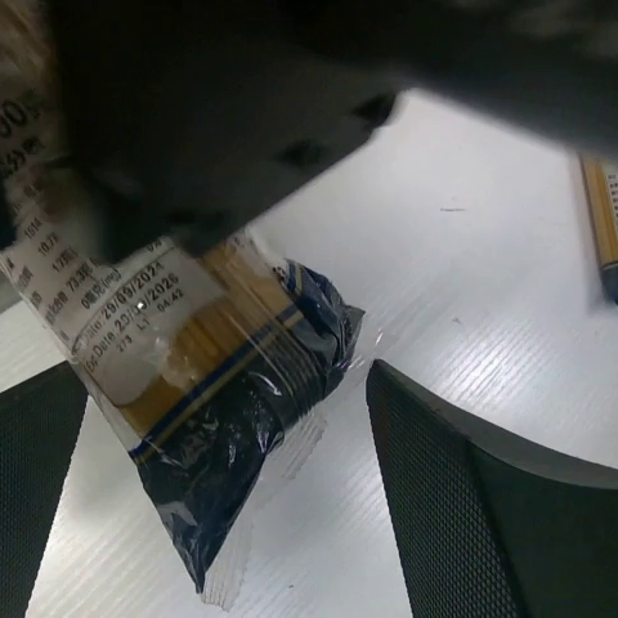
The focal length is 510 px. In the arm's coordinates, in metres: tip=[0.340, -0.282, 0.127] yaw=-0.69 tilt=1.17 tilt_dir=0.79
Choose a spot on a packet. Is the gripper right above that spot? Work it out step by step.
Packet: pixel (206, 357)
Spot straight below the gripper: (224, 370)
Gap right in the picture ≈ -0.011 m
Gap up in the picture ≈ -0.005 m (as if seen from straight overhead; perspective puts the point's pixel above the landing spot)
Picture right, in the arm's axes = (cos(yaw), sin(yaw)) = (cos(-0.69), sin(-0.69)) = (0.771, -0.637)
Picture up, in the arm's axes = (-sin(yaw), cos(yaw)) = (0.637, 0.771)
Move = gap right · picture right + gap up · picture up = -0.011 · (0.771, -0.637) + (-0.005) · (0.637, 0.771) = (-0.012, 0.003) m
New position = tip + move = (0.340, -0.282) + (-0.012, 0.003) = (0.328, -0.279) m
Distance to move = √((-0.012)² + 0.003²) = 0.012 m
Lined up (within 0.02 m)? 0.012 < 0.02, so yes
